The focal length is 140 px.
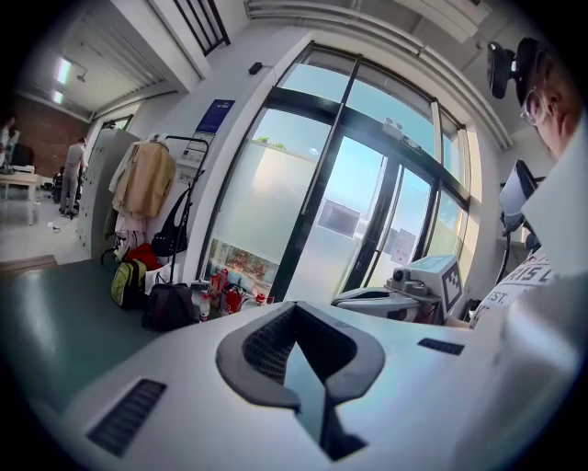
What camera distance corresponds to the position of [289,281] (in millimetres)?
1501

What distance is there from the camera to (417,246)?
58.57 inches

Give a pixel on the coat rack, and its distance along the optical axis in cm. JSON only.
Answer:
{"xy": [190, 189], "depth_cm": 94.8}

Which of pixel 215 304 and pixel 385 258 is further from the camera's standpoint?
pixel 385 258

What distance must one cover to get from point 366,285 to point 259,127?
7.706ft

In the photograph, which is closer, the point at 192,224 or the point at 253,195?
the point at 192,224

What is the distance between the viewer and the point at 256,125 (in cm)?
143.1

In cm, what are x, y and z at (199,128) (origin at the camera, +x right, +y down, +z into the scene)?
(-102.2, -114.7, 110.3)

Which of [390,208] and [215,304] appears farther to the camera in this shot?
[390,208]

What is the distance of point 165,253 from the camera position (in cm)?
88.3

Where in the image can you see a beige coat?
[145,179]

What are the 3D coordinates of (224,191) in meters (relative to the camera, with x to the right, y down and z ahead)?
(-0.795, -0.487, 1.443)

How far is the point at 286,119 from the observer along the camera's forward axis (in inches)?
58.00

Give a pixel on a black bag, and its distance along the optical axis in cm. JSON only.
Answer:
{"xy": [173, 238], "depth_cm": 92.7}

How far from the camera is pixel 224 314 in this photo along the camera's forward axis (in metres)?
1.06

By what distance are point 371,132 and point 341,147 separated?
1.612ft

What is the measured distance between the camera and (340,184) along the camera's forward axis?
57.95 inches

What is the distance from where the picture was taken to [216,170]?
1.20 metres

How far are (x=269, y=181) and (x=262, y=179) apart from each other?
0.09m

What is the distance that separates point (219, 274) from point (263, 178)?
116.4 cm
